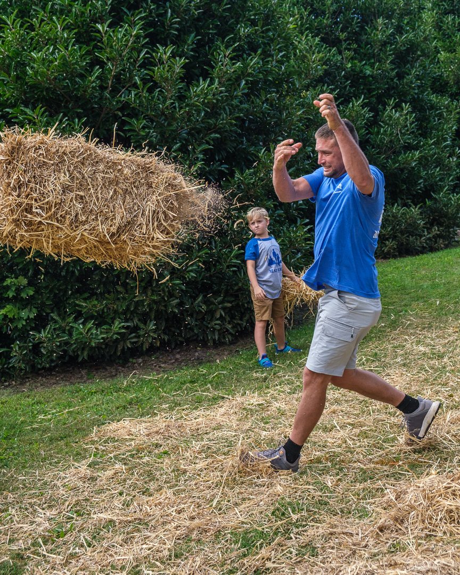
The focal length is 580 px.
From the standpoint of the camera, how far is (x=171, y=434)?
471 cm

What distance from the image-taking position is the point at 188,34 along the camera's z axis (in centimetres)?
698

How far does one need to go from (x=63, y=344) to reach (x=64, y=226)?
1994 mm

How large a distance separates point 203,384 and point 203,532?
281 centimetres

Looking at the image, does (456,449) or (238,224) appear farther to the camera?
(238,224)

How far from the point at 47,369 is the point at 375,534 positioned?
4.88m

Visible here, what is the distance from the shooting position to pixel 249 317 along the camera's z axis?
7.40 meters

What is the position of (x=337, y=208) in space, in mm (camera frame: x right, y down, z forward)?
(669, -493, 3619)

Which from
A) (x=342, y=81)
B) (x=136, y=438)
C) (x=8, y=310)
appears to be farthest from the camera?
(x=342, y=81)

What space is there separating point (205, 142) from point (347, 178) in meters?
3.68

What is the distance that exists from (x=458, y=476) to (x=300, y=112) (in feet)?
18.2

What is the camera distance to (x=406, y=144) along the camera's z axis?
12.7 metres

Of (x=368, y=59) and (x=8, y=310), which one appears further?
(x=368, y=59)

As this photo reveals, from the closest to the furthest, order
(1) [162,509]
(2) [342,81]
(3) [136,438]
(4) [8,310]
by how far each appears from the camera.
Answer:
(1) [162,509], (3) [136,438], (4) [8,310], (2) [342,81]

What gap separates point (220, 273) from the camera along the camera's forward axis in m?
7.12

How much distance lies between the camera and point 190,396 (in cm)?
567

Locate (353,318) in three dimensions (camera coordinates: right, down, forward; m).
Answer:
(0.76, 0.19, 3.58)

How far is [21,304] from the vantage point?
21.3 feet

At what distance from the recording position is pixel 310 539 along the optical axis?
305 cm

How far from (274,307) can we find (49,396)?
8.65 ft

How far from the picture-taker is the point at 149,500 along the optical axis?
3637 mm

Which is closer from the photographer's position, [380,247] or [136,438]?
[136,438]

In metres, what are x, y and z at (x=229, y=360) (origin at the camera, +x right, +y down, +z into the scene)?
(0.00, 0.85, 6.74)
